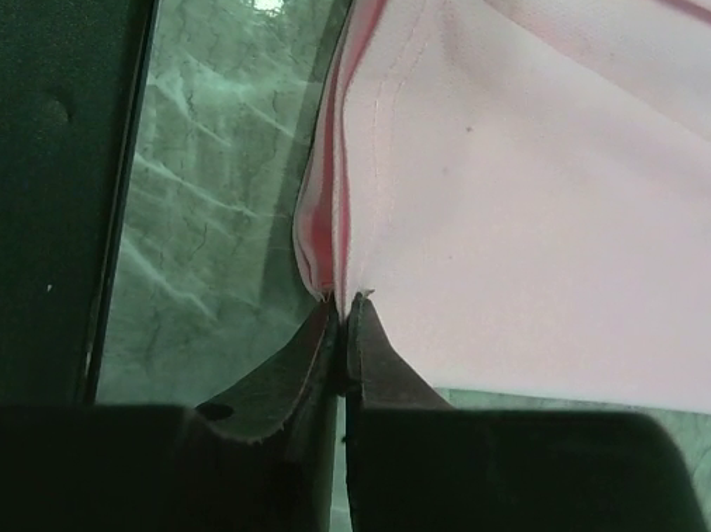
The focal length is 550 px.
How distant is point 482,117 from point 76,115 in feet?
0.36

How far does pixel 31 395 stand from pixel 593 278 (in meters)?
0.18

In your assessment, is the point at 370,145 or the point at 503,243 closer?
the point at 370,145

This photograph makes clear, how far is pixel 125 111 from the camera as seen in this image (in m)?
0.13

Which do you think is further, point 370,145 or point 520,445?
point 370,145

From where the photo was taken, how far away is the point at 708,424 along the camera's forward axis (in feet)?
0.93

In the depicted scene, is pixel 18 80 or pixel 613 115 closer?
pixel 18 80

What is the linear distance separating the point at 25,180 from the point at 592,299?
0.613 ft

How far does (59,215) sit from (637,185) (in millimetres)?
186

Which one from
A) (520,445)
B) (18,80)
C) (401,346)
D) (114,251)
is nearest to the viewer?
(520,445)

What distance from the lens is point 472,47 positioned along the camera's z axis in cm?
15.2

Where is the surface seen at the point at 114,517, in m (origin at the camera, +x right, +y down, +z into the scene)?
(-0.013, 0.014, 0.031)

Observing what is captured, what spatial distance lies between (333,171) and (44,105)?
0.227 ft

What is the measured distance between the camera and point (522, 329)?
197 millimetres

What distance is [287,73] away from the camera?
0.14 meters

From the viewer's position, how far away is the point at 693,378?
9.82 inches

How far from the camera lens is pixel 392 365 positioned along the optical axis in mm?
97

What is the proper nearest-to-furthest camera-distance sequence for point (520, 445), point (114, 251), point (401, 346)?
point (520, 445) < point (114, 251) < point (401, 346)

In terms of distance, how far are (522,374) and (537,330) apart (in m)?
0.02

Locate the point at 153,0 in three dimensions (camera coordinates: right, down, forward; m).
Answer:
(-0.045, -0.059, 0.121)

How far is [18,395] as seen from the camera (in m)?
0.14

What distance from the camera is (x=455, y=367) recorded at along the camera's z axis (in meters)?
0.19

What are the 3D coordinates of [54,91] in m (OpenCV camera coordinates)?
(-0.065, -0.038, 0.118)
